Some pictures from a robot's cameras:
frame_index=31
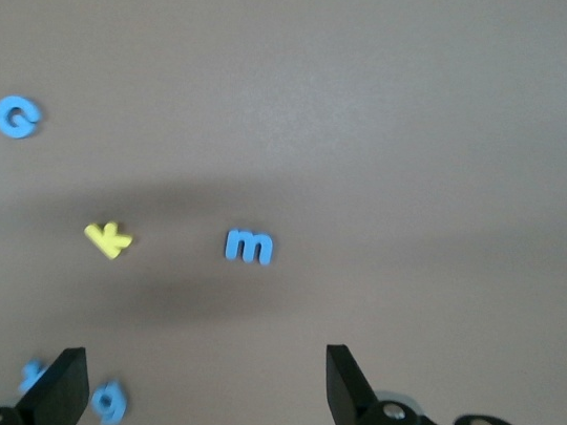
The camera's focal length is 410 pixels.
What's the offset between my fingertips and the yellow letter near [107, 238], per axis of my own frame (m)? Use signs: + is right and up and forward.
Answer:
-0.088, +0.016, +0.164
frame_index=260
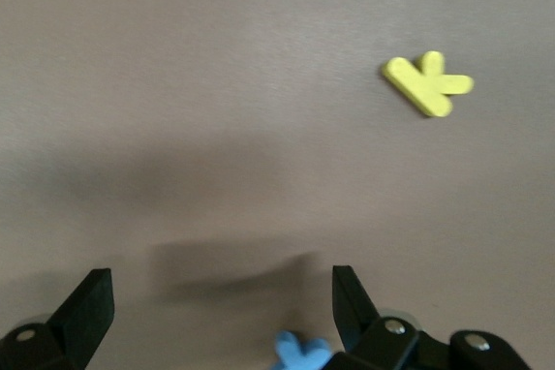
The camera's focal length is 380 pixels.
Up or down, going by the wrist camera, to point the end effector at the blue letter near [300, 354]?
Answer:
down
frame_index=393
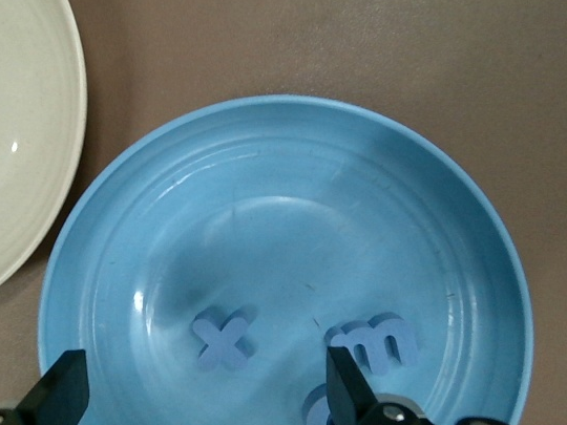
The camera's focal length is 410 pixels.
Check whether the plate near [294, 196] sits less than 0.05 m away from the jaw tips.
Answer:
No
